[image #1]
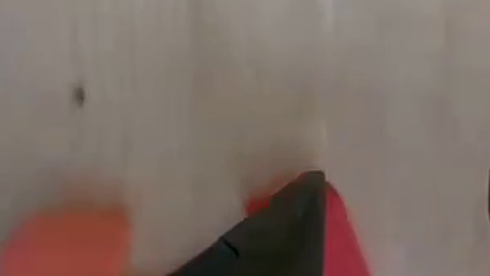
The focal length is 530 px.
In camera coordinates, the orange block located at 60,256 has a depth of 15.7cm.
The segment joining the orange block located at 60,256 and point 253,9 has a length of 9.2cm.
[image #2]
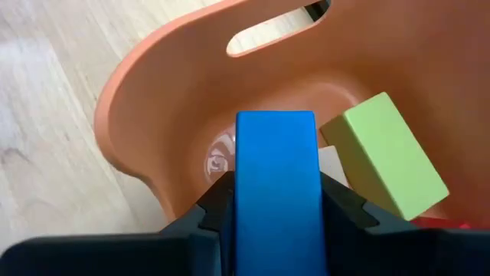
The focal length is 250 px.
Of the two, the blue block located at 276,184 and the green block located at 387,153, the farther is the green block.
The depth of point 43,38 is 14.2cm.
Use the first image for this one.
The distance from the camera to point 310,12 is 17.6cm.
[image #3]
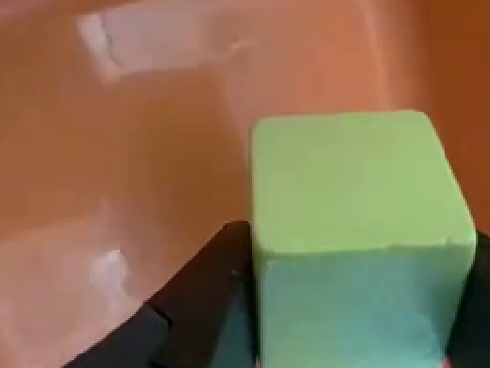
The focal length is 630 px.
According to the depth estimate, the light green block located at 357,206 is 8.6cm from the camera.
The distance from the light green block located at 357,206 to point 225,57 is 6.7cm.
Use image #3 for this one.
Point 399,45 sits 15.4cm from the camera.
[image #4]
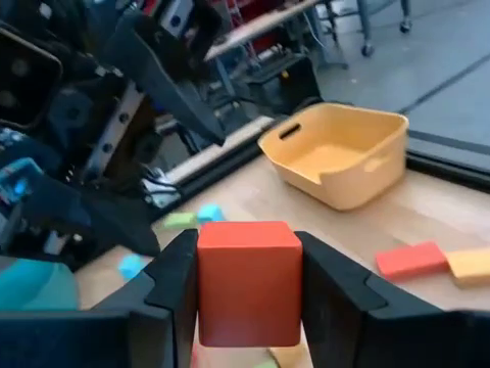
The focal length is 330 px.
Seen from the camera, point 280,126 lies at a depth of 58.5cm.
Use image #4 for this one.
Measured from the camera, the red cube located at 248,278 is 9.4cm away.
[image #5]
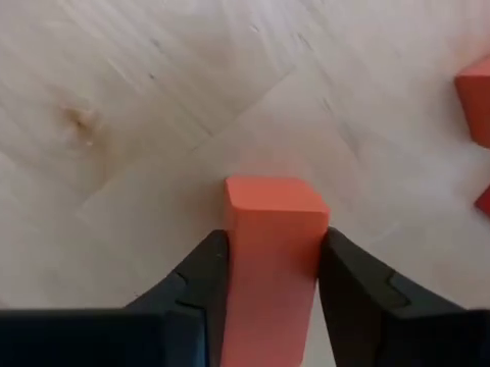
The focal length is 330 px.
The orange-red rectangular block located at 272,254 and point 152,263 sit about 5.5cm from each other.
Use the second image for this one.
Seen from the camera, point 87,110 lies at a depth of 13.7cm.
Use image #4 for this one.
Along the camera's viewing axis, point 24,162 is 229.8cm out.
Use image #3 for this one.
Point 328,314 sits 8.9cm from the camera.
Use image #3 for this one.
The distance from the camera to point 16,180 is 13.3cm.
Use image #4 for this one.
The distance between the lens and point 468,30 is 297.5cm.
